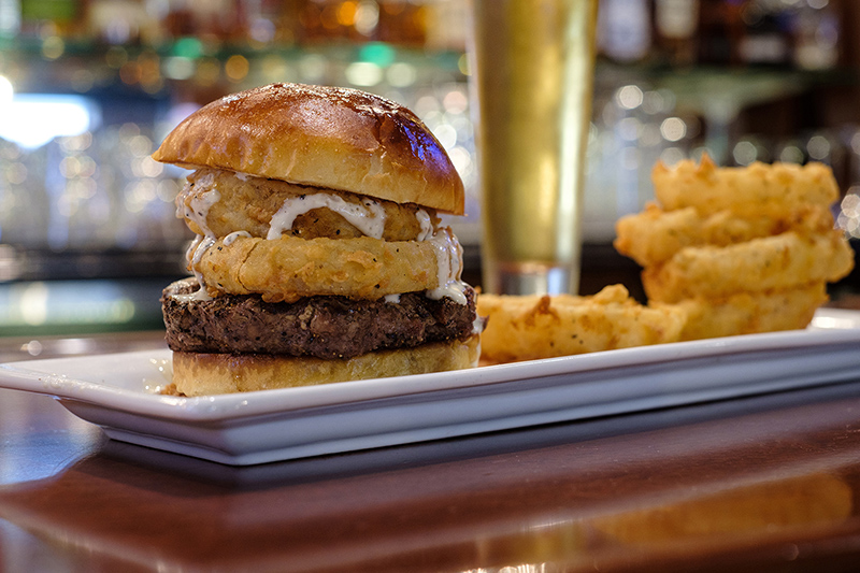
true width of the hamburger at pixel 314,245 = 11.2 centimetres
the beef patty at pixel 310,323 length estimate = 10.7 centimetres
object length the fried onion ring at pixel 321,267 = 9.2 centimetres
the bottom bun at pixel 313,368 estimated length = 10.8 centimetres
